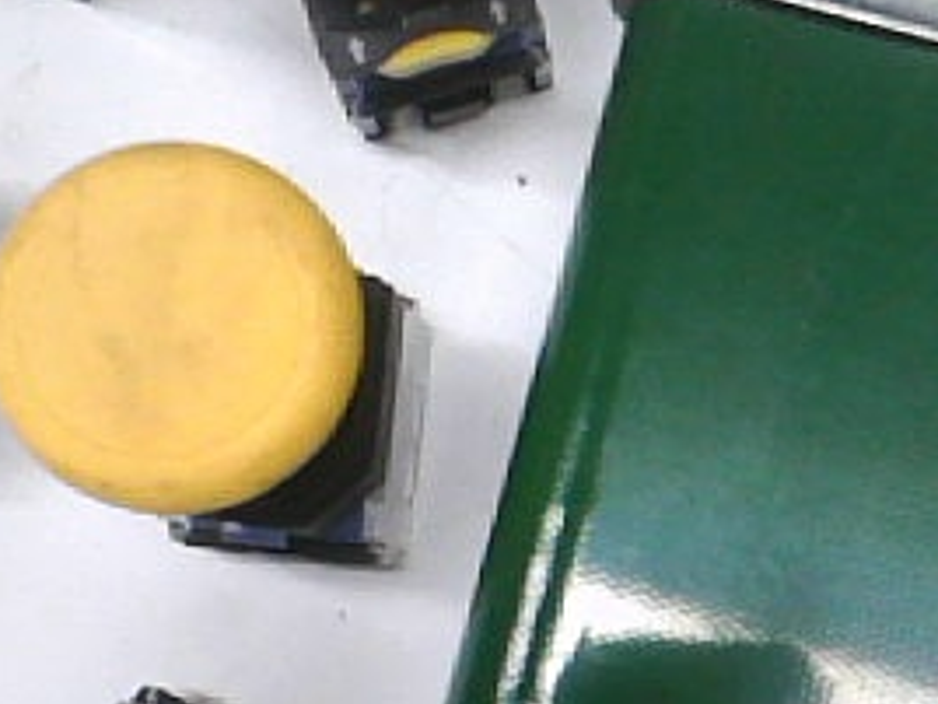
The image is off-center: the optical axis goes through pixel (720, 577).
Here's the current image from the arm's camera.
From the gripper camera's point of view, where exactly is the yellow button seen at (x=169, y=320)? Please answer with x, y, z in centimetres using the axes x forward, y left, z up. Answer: 17.3, 5.5, 2.6
